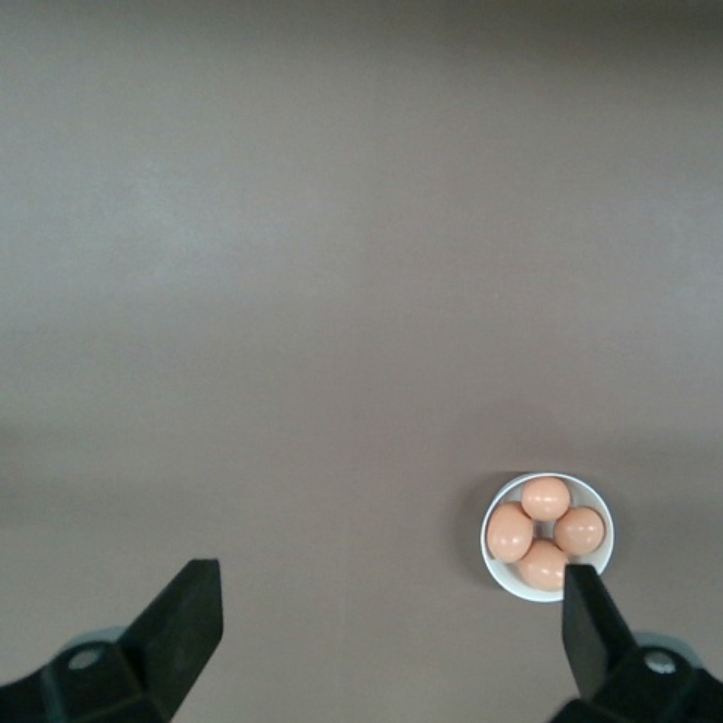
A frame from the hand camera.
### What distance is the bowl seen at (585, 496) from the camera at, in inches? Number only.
20.9

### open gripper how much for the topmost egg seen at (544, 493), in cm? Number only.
4.4

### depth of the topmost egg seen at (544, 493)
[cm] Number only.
51.2

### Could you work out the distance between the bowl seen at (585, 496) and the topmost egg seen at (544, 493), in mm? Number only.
46

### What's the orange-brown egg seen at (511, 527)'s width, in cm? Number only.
4.0

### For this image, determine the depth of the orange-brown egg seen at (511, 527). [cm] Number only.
51.4

